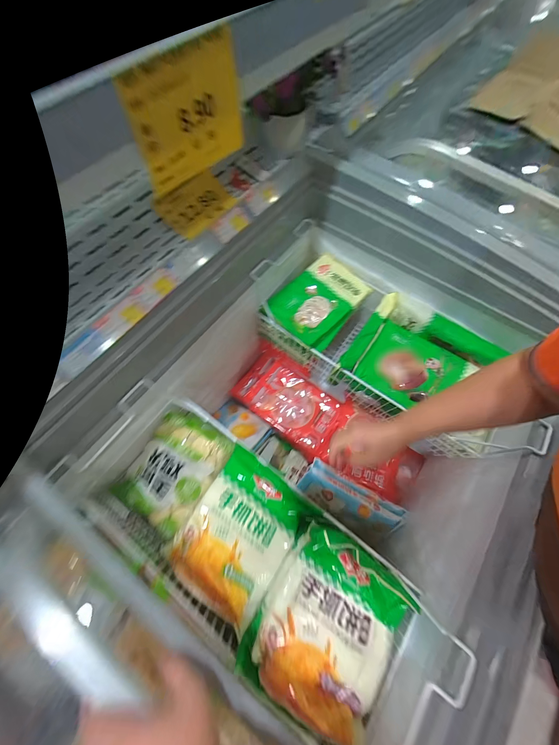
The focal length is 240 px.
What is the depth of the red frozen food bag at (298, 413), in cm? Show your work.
Endpoints: (232, 388), (327, 461)
Real span ≈ 40.6 cm
Apparent span = √((327 - 232)² + (461 - 388)²) = 120 px
Depth = focal length · real span / apparent span = 240 · 40.6 / 120 = 81.2 cm
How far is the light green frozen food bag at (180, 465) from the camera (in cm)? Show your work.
Endpoints: (208, 421), (140, 515)
Real span ≈ 26.5 cm
Apparent span = √((208 - 140)² + (515 - 421)²) = 116 px
Depth = focal length · real span / apparent span = 240 · 26.5 / 116 = 54.8 cm
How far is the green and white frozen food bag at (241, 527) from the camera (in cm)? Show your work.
Endpoints: (279, 475), (199, 598)
Real span ≈ 29.9 cm
Apparent span = √((279 - 199)² + (598 - 475)²) = 147 px
Depth = focal length · real span / apparent span = 240 · 29.9 / 147 = 48.8 cm
